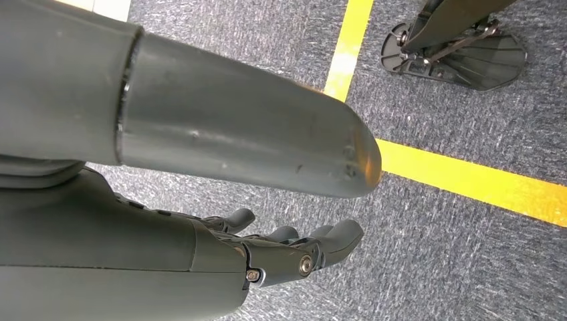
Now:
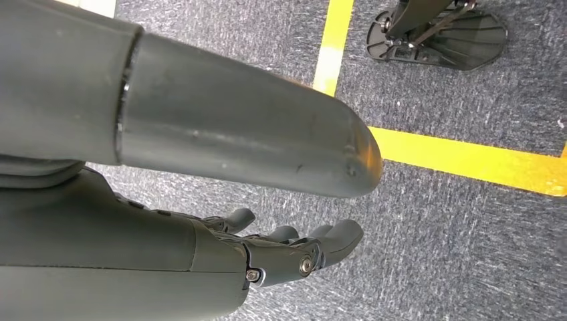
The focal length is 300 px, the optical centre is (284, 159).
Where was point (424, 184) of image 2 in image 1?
[428, 202]
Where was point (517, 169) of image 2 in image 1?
[525, 195]
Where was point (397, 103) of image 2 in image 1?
[407, 117]
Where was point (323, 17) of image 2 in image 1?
[339, 23]
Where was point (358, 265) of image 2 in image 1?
[356, 277]
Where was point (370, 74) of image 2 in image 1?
[382, 86]
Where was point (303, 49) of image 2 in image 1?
[316, 54]
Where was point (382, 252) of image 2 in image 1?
[380, 266]
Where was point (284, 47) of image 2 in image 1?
[297, 51]
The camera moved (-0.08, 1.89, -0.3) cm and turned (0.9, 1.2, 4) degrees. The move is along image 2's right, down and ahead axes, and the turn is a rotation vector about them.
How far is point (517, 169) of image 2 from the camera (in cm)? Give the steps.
Same point in image 1: (525, 195)
Lens distortion: small
Without the rotation = (525, 195) rotated by (-0.9, -1.2, -4) degrees = (517, 183)
Disparity in y = 183 − 169 = 14 px
Pixels from centre = 183 − 159 = 24 px
Depth = (focal length × move down − pixels from centre × move ahead) ÷ disparity = (300 × 1.89 − 24 × (-0.3)) ÷ 14 = (567 − (-7.2)) ÷ 14 = 574.2 ÷ 14 = 41.0 cm
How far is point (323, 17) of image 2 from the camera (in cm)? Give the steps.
Same point in image 1: (339, 23)
Lens distortion: small
Without the rotation = (339, 23) rotated by (-0.9, -1.2, -4) degrees = (323, 26)
Disparity in y = 26 − 17 = 9 px, too small to triangulate
Estimated depth ≈ 55.4 cm
